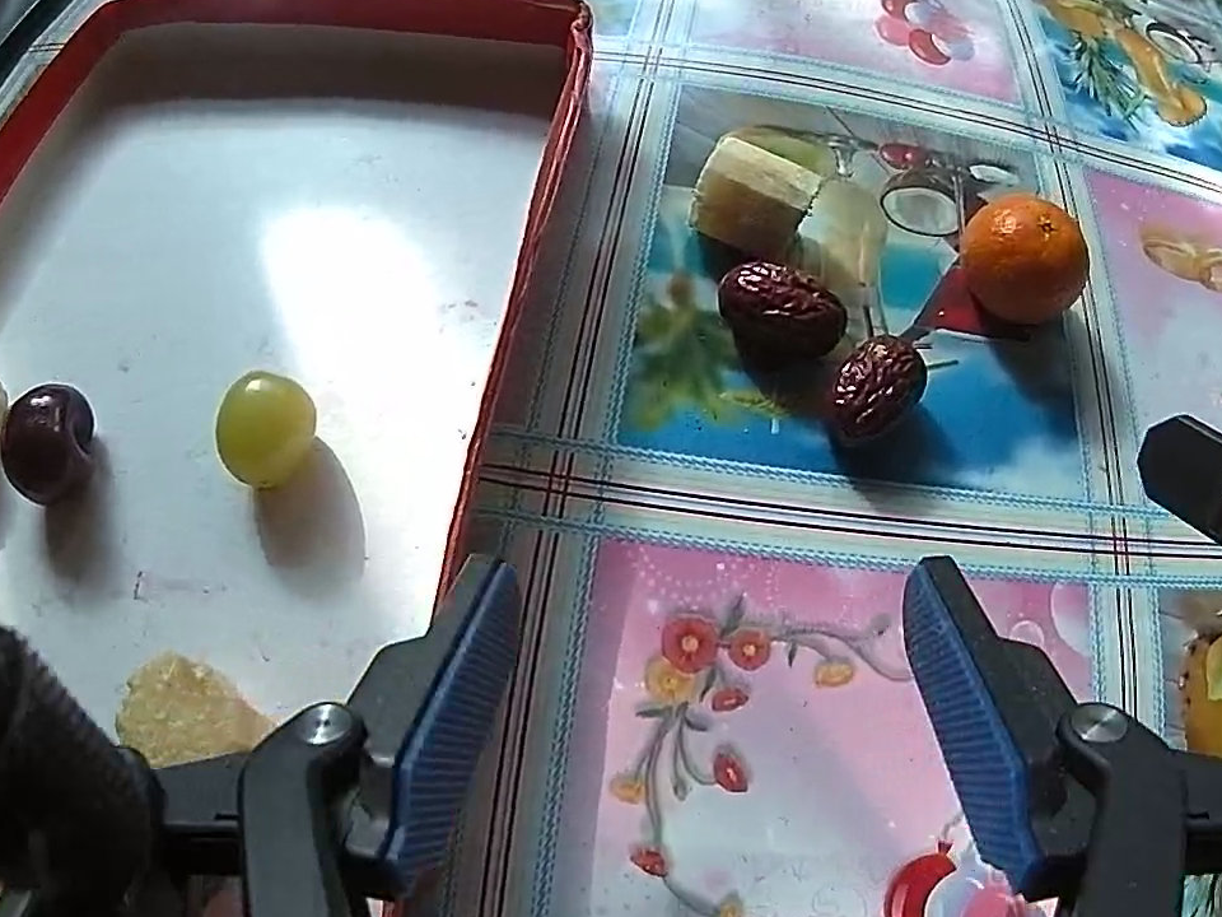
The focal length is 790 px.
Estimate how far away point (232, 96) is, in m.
0.221
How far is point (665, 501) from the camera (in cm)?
17.7
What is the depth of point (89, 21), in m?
0.201
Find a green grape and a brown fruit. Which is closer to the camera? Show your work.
Green grape: pixel (264, 415), depth: about 15.0 cm
Brown fruit: pixel (780, 312), depth: about 18.6 cm
Comparison: 15.0 < 18.6
Answer: green grape
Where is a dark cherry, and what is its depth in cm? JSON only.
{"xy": [45, 450], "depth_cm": 13.6}
